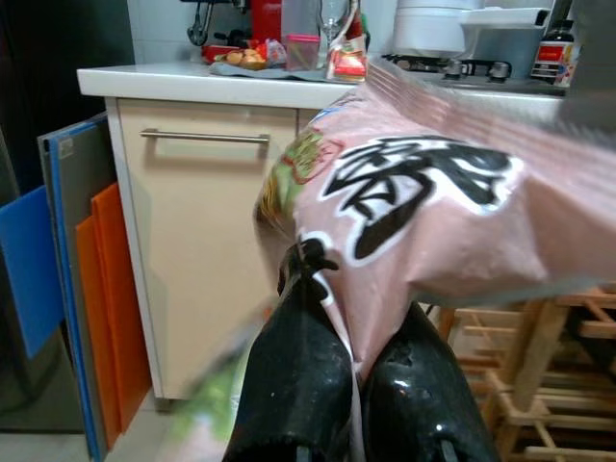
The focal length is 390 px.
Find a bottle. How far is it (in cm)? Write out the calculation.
Pixel: (556, 43)
Opposite edges: (540, 45), (569, 55)
Size in the image = sqrt((569 - 540)^2 + (55 - 45)^2) = 31 px
True size ≈ 6.5 cm
Depth = focal length * true size / size in the image = 390 * 6.5 / 31 = 81.8 cm
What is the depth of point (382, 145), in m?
0.081
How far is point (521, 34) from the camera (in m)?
0.893
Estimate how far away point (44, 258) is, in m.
0.629
